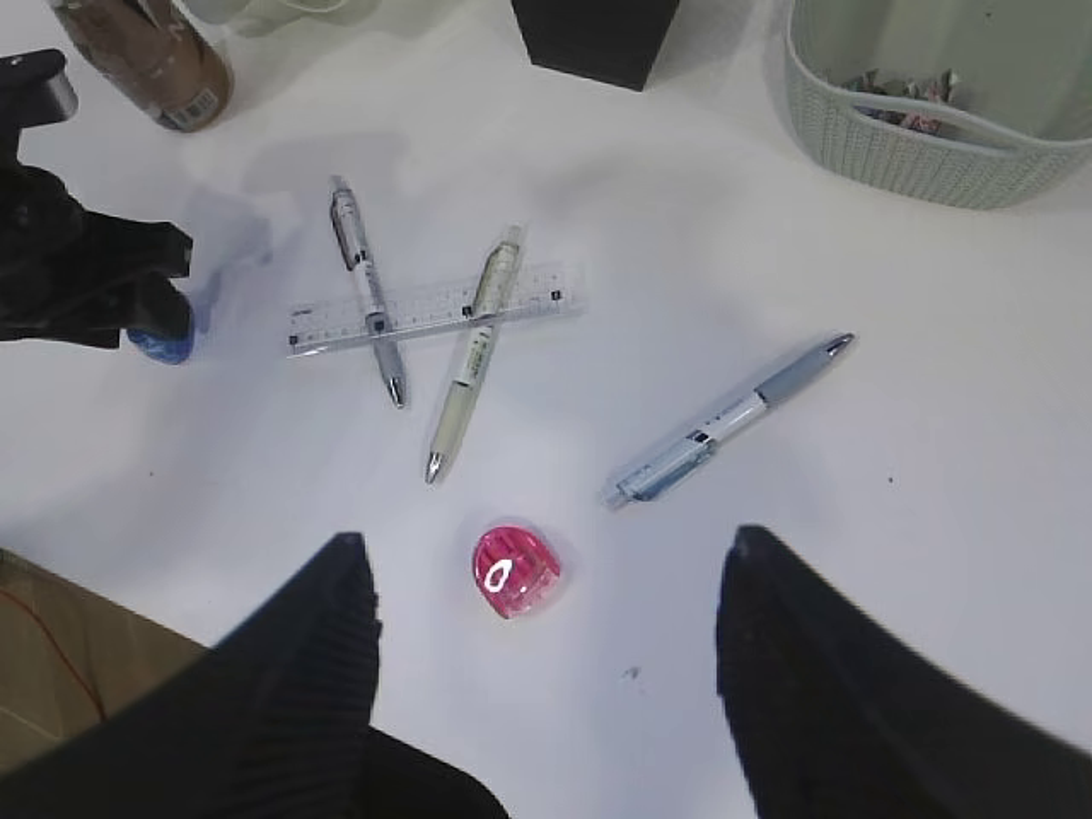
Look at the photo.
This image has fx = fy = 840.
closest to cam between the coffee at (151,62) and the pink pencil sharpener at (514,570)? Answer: pink pencil sharpener
